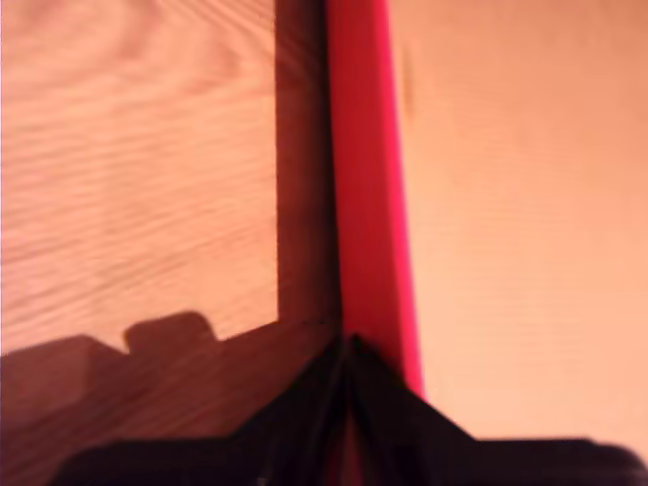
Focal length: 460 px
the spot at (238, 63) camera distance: 17.0 cm
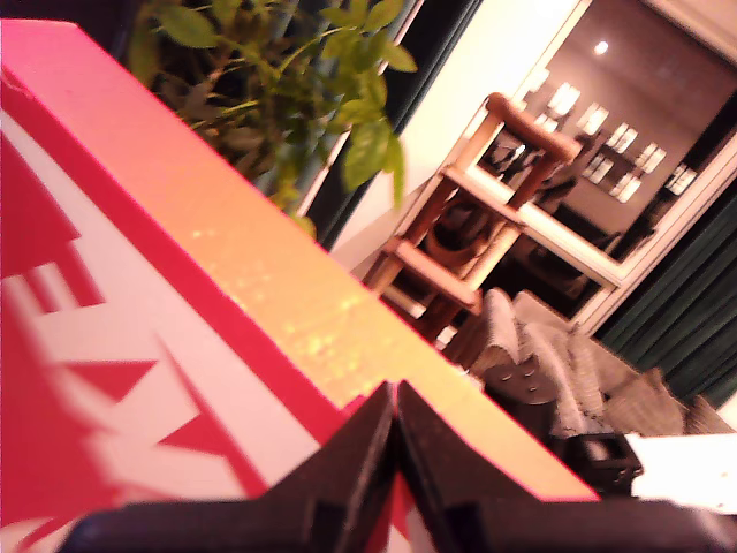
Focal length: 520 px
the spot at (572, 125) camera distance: 298.8 cm
